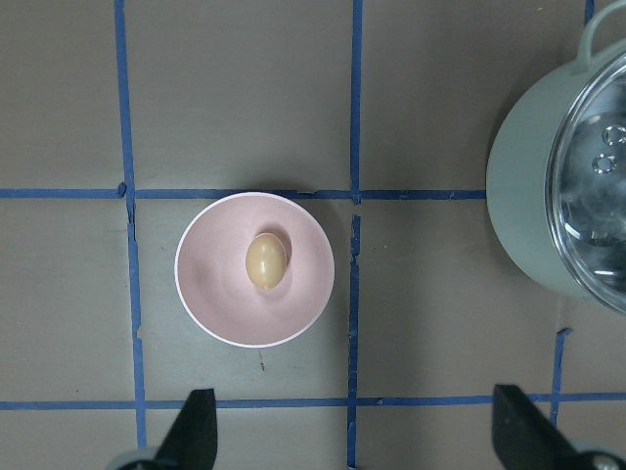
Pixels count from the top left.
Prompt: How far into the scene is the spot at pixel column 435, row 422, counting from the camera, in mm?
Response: around 533mm

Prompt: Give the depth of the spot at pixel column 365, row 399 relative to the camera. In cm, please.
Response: around 52.5cm

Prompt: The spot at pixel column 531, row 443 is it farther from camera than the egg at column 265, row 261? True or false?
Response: false

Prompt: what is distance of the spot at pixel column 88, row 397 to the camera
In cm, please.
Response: around 51.2cm

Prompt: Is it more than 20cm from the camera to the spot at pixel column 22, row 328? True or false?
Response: true

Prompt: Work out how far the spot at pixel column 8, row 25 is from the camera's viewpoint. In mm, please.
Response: around 453mm

